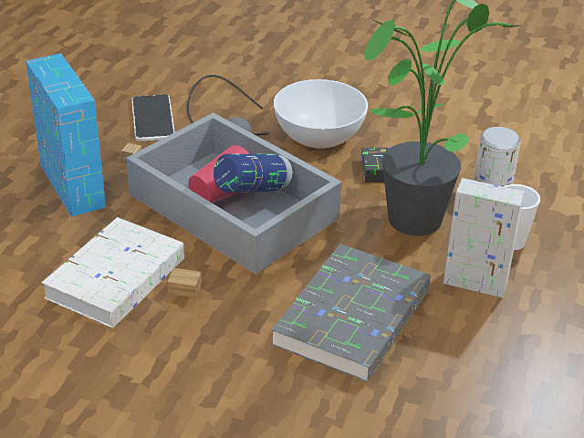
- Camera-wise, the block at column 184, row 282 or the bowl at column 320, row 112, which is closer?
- the block
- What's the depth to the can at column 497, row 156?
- The can at column 497, row 156 sits about 177 cm away.
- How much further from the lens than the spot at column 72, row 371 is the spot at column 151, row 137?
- It's 46 cm deeper.
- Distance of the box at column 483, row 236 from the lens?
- Looks like 159 cm.
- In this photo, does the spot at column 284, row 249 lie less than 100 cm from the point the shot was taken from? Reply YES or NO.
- NO
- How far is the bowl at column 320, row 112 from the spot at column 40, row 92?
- That's roughly 54 cm.
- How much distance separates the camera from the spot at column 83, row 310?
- Looks like 159 cm.
